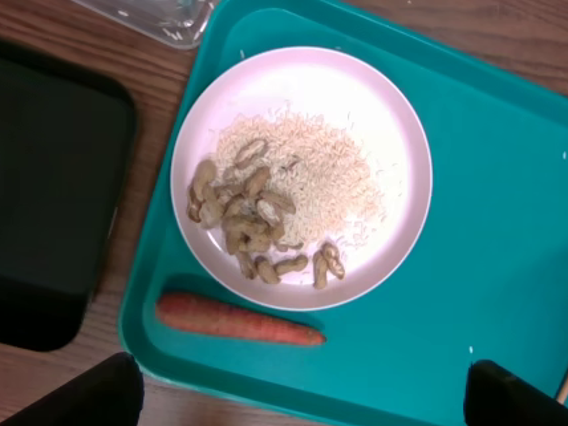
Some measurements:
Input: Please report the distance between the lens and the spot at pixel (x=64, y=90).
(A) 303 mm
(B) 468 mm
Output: (A) 303 mm
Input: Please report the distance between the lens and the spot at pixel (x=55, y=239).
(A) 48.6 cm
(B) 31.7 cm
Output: (B) 31.7 cm
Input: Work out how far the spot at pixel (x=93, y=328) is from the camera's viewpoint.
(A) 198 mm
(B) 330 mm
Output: (B) 330 mm
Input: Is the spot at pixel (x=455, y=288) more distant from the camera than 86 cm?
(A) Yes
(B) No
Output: (B) No
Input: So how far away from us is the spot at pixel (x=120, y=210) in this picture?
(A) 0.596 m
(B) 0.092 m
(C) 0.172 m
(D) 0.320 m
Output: (D) 0.320 m
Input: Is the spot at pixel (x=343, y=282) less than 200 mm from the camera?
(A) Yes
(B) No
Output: (B) No
